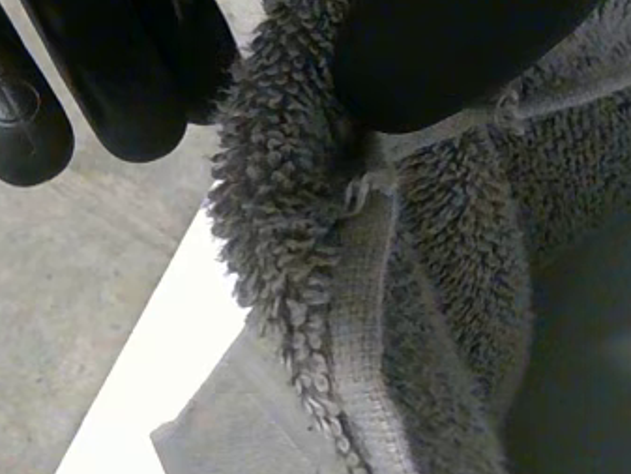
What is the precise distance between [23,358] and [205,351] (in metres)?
0.211

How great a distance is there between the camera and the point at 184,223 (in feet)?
2.200

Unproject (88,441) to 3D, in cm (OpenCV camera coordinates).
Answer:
(-18.0, 16.2, 58.3)

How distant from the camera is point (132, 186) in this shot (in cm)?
64.7

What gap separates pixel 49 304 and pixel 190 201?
0.511 ft

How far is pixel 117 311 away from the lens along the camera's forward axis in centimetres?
63.9

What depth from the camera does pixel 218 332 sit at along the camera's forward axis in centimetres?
48.0

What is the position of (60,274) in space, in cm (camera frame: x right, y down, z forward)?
(-21.9, 3.3, 61.6)

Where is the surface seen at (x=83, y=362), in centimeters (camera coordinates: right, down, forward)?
(-20.0, 10.8, 62.5)

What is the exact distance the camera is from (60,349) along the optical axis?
2.020 feet

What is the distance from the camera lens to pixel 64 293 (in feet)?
2.025

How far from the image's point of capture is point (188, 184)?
2.208 ft

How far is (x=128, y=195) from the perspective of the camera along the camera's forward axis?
2.116 ft

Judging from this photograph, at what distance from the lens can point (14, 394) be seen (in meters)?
0.597
